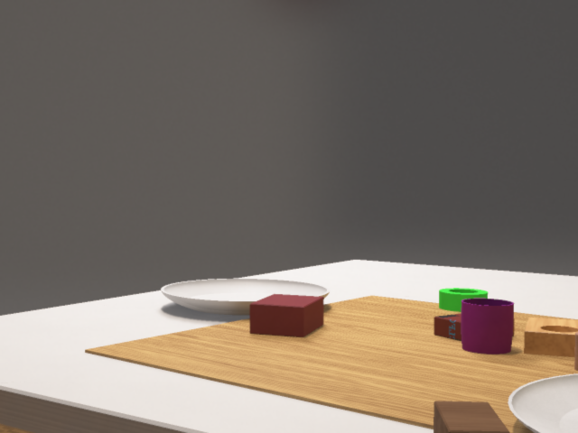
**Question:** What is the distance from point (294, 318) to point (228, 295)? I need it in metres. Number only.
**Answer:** 0.23

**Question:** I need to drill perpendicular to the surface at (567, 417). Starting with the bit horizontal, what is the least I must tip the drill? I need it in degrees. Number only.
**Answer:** 88

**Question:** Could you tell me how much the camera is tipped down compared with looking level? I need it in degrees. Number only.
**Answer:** 3

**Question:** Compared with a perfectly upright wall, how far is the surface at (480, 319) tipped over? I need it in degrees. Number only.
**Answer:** 1

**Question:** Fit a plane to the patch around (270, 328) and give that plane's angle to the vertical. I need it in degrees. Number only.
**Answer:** 0

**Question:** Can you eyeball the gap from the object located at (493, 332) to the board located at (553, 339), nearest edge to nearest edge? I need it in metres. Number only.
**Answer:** 0.01

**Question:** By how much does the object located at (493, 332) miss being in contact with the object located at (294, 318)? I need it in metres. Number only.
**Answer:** 0.14

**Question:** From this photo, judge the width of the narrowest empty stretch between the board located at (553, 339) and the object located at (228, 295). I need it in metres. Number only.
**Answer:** 0.22

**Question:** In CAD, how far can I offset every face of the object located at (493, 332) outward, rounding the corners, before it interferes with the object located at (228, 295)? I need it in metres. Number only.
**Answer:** 0.19

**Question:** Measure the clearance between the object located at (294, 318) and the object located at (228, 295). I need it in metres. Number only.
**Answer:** 0.01

